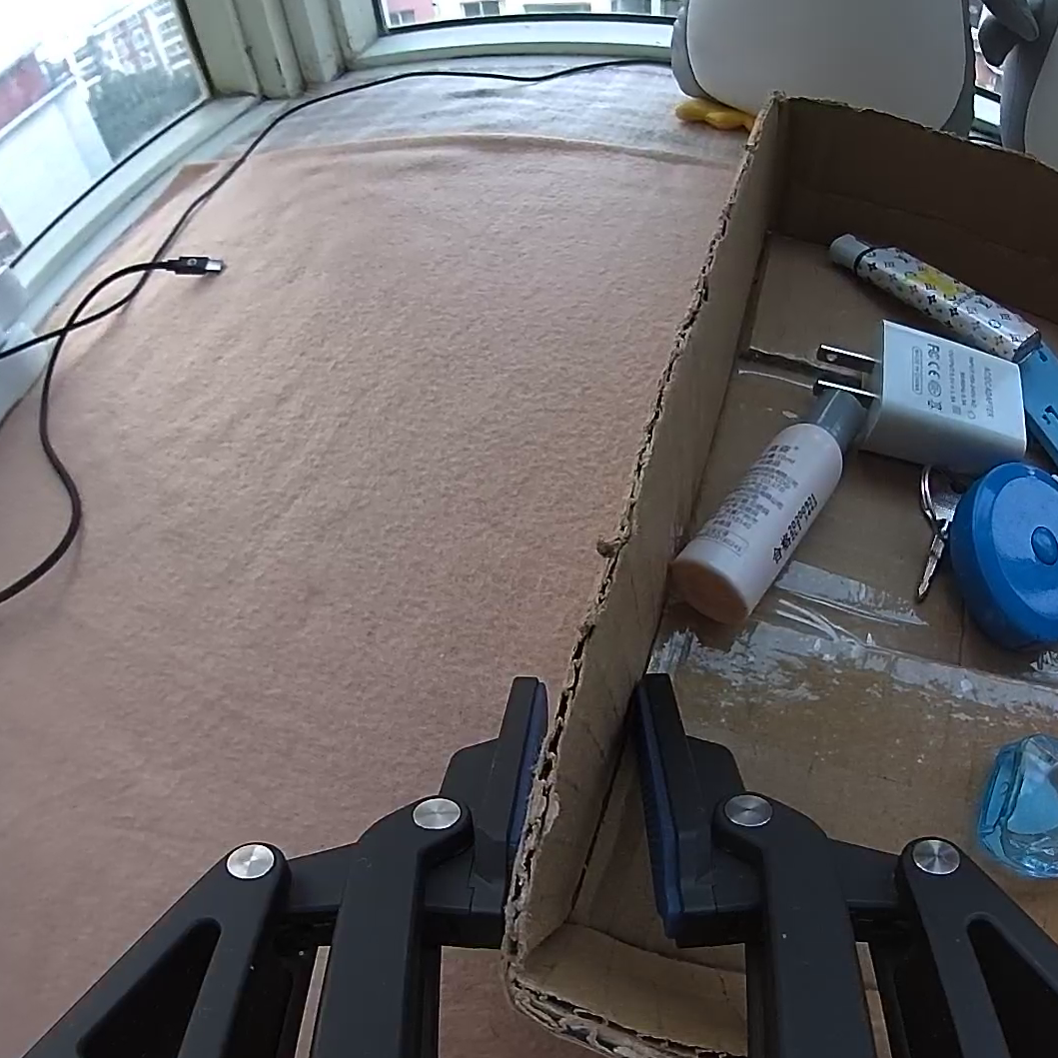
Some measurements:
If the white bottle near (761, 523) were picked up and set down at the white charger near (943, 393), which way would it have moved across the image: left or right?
right
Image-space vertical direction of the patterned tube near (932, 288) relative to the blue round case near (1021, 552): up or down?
up
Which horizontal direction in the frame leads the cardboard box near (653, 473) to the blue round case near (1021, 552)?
right
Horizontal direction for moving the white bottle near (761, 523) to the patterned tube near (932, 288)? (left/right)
right
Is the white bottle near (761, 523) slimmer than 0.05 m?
Yep.
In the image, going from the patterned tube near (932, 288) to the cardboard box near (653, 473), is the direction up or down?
down
